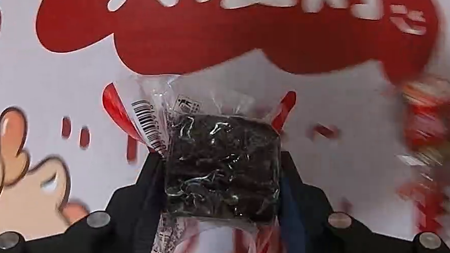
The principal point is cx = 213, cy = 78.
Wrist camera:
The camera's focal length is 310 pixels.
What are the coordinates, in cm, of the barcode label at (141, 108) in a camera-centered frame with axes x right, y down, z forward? [-3.0, 1.1, 12.6]
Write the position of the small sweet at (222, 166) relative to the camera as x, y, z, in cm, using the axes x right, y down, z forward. [0.3, 2.8, 10.3]
